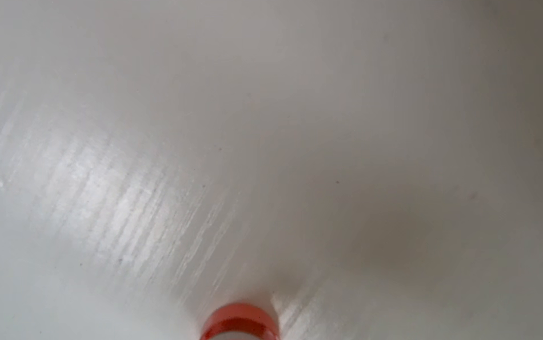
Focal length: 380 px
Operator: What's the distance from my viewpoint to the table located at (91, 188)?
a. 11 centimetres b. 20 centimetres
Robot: a. 11 centimetres
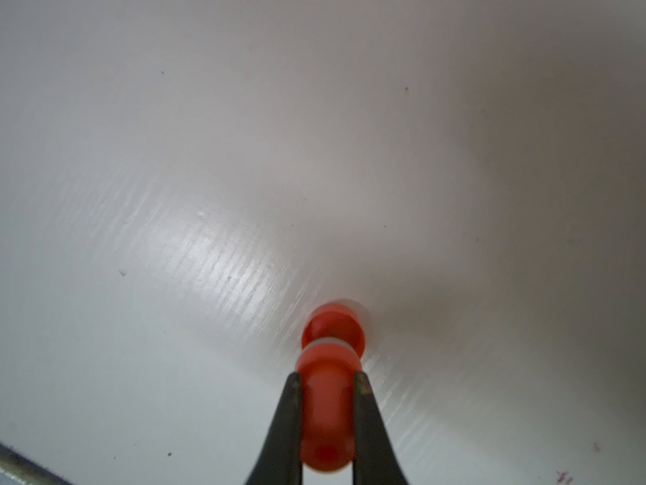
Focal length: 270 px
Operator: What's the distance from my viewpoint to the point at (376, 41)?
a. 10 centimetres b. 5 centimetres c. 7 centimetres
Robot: a. 10 centimetres
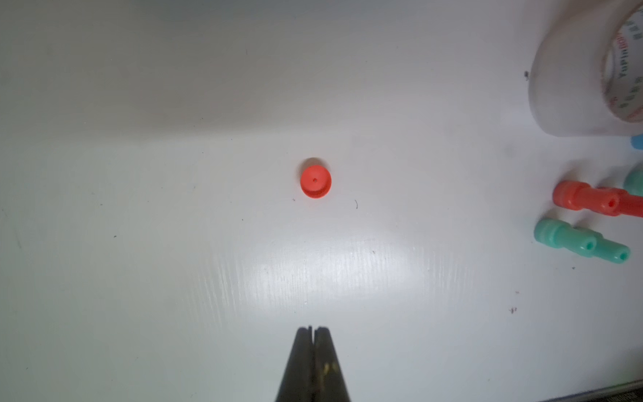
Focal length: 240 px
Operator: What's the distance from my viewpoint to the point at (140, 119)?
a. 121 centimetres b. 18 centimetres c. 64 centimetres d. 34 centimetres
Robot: b. 18 centimetres
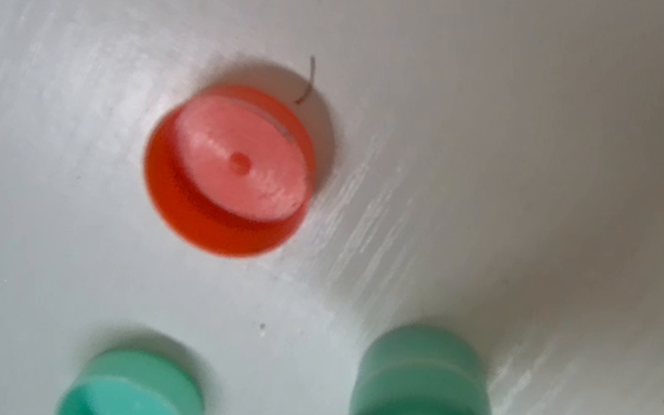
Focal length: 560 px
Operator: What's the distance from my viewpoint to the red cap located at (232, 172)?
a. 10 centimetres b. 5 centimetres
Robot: a. 10 centimetres
